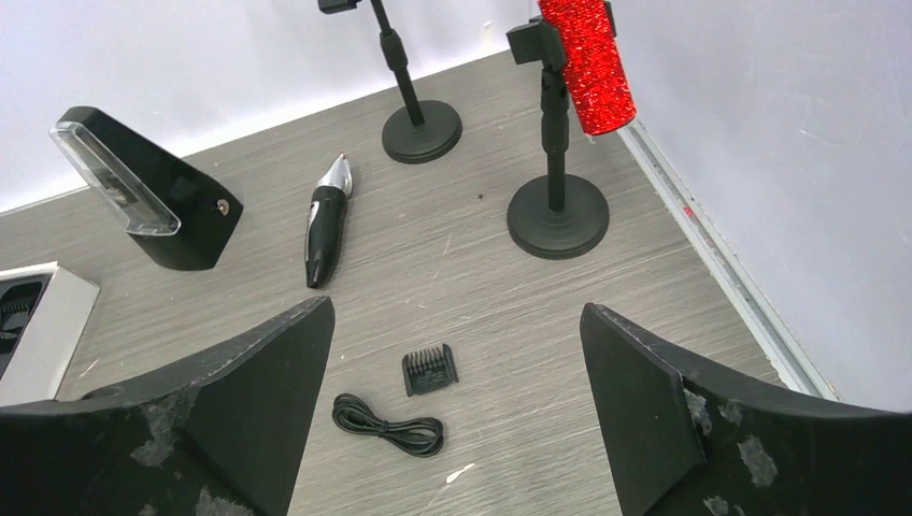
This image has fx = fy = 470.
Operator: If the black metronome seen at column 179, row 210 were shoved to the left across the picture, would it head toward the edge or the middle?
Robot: The edge.
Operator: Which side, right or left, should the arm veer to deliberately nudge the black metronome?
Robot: Left.
